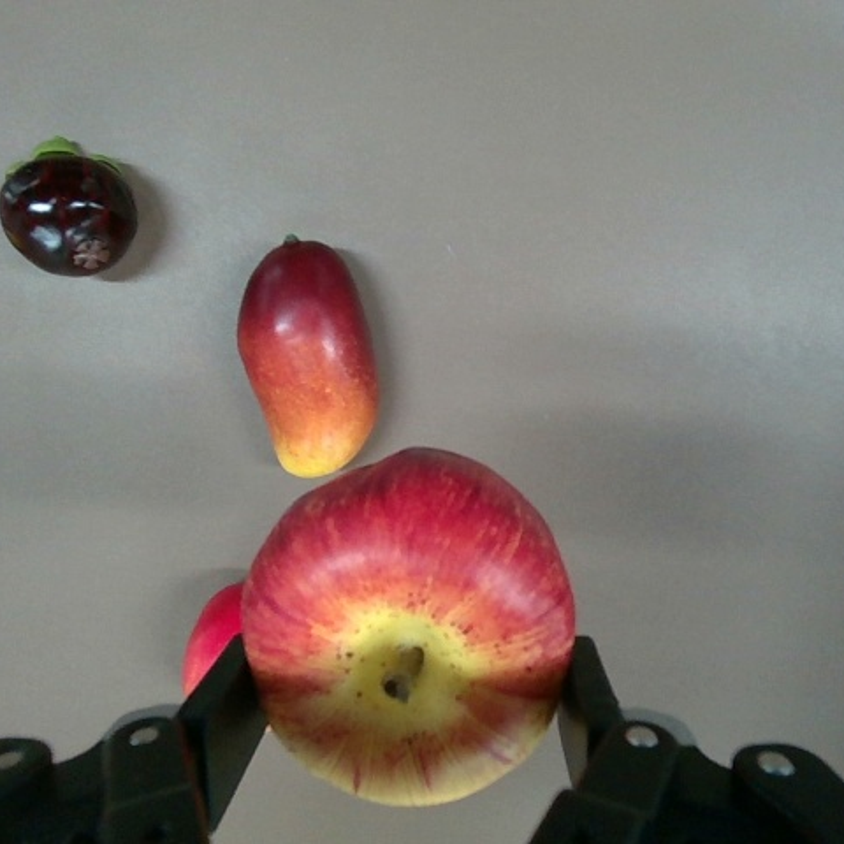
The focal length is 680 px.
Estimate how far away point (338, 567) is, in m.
0.128
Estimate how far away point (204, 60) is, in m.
0.357
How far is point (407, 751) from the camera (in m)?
0.133
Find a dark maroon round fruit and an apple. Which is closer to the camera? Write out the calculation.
Dark maroon round fruit: at (67, 206), depth ≈ 32.3 cm
Apple: at (407, 598), depth ≈ 12.8 cm
Comparison: 12.8 < 32.3
Closer: apple
